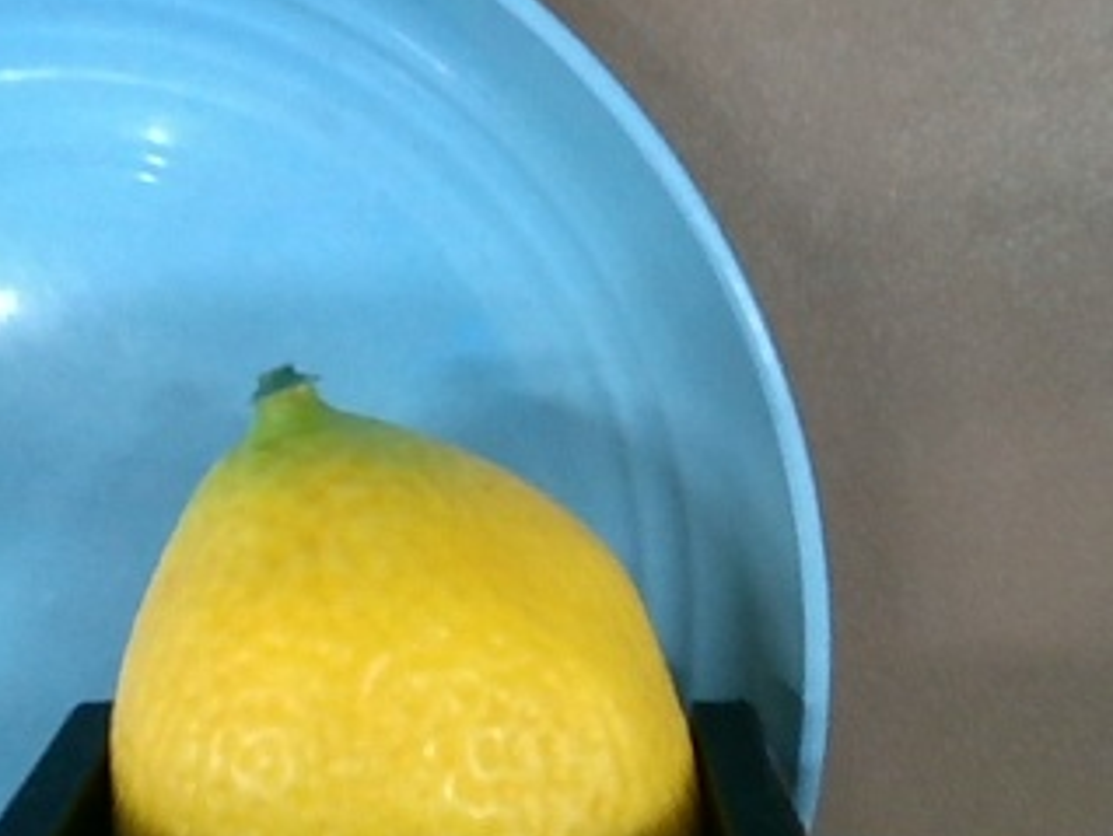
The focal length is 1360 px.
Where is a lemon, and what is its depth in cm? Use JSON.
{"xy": [407, 802], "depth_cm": 11.9}
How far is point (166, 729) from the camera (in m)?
0.128
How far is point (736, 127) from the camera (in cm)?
17.7
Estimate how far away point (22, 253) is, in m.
0.175
